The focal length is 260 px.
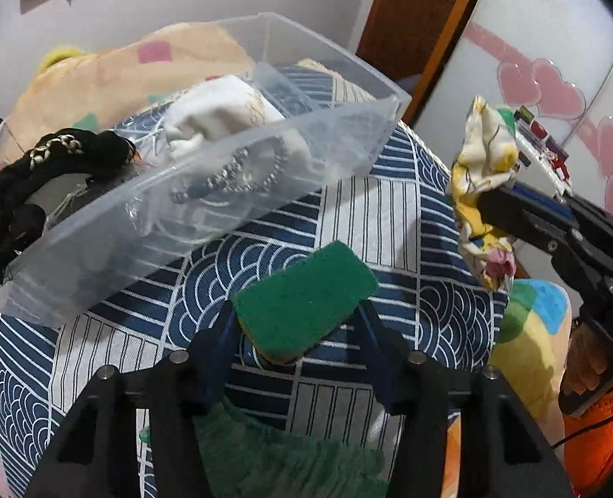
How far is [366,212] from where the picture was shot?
0.17 m

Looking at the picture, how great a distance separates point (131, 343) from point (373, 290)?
0.13 m

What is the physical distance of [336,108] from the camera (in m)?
0.10

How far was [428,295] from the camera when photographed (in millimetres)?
159

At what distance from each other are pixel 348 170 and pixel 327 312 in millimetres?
104

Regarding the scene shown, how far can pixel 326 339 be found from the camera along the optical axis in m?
0.13

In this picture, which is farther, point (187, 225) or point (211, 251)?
point (211, 251)

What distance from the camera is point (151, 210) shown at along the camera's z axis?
0.287 ft

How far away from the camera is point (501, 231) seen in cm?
8.9

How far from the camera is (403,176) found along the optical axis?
19.0cm

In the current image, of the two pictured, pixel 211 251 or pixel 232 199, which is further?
pixel 211 251

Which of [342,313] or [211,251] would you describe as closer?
[342,313]

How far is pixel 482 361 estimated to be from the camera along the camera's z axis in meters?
0.14

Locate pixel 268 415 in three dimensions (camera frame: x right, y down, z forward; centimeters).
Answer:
(-1.8, 8.3, 11.1)

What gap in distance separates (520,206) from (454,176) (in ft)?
0.11

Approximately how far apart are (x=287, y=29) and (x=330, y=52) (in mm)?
56

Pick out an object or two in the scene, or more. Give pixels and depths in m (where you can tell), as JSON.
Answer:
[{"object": "blue patterned bedspread", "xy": [384, 221], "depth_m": 0.175}, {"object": "white cloth", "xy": [214, 112], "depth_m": 0.125}, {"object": "green sponge", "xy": [305, 294], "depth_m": 0.113}, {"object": "clear plastic bin", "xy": [221, 203]}, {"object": "black braided band", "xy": [21, 195]}]

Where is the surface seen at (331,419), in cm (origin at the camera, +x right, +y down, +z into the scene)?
(1.4, 8.8, 11.4)
